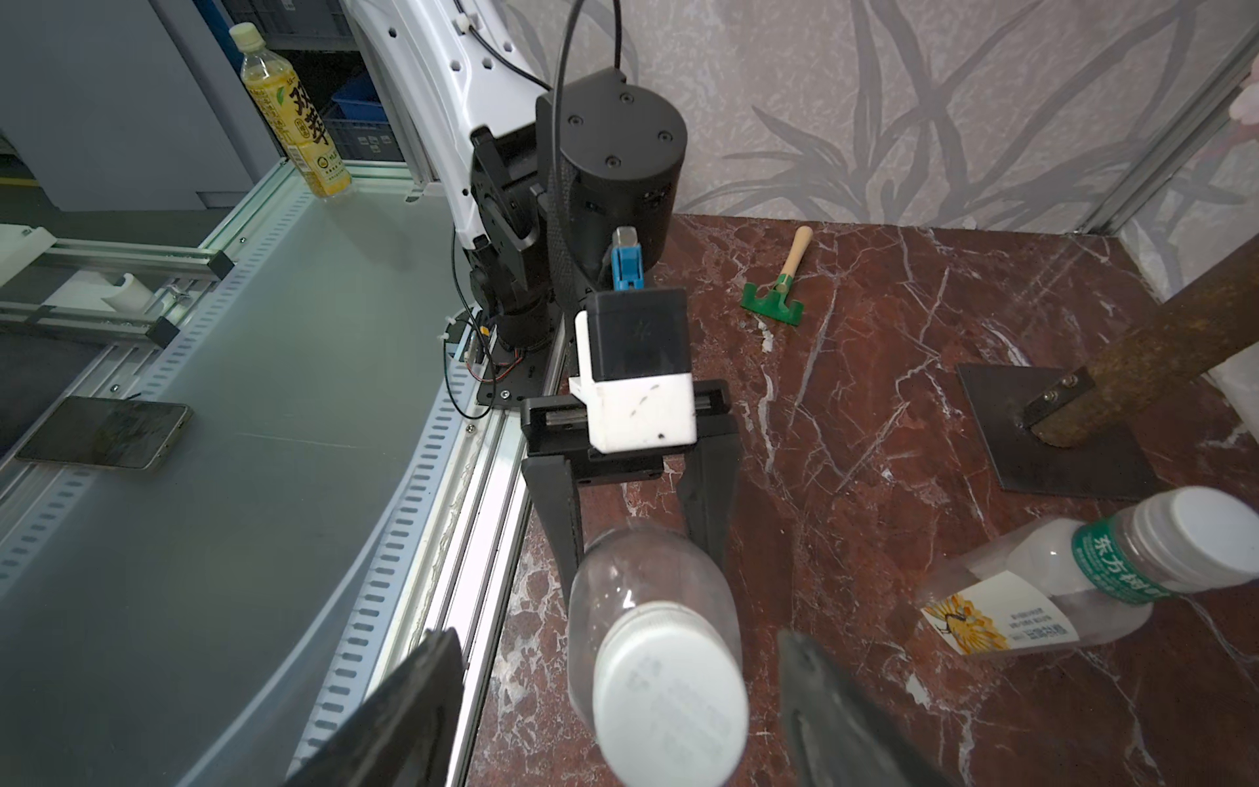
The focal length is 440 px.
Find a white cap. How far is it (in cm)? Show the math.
Location: (671, 695)
Endpoints: (593, 694), (745, 694)
Span in the image = 745 − 593 = 152 px
Real span ≈ 3.8 cm
Depth = focal length × real span ÷ span in the image = 440 × 3.8 ÷ 152 = 11.0 cm
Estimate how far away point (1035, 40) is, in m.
0.508
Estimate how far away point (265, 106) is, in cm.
59.5
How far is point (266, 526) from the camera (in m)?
0.444
